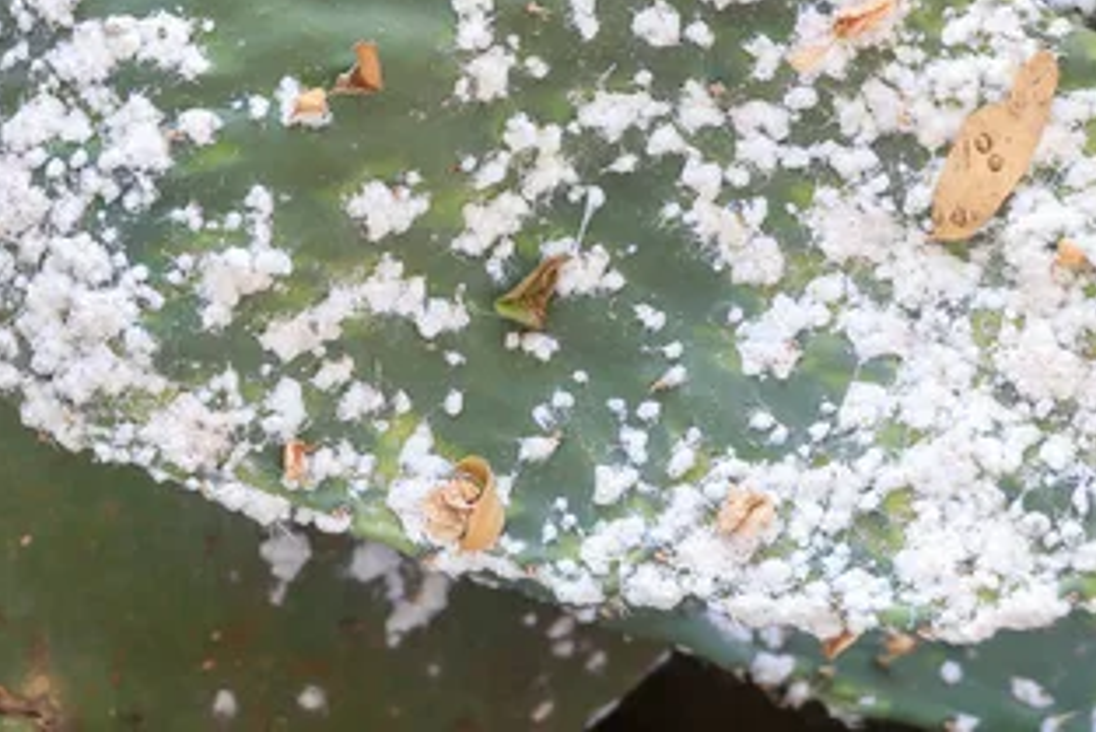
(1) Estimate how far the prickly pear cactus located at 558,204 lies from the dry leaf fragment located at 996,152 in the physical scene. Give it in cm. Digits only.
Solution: 8.4
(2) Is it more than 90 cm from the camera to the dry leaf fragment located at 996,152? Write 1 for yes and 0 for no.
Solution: 0
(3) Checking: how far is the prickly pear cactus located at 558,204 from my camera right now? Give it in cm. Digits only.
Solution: 60.5
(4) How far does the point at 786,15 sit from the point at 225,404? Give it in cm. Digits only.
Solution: 12.9
